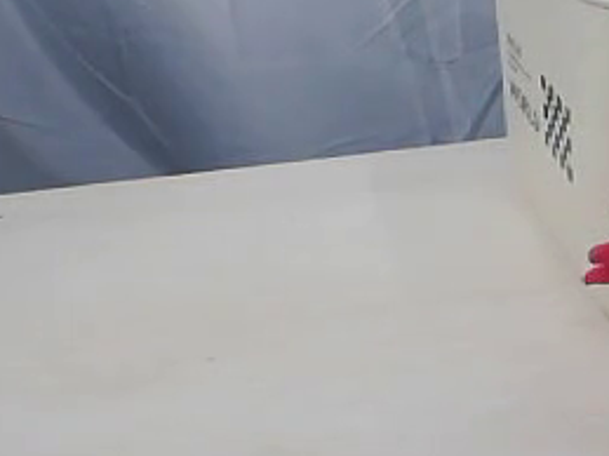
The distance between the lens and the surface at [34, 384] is 504 mm.
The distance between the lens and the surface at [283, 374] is 494 mm.
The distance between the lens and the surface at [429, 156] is 682 mm.
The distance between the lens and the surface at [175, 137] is 920 mm.
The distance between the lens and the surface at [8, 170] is 994 mm.
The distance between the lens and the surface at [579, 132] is 475 mm.
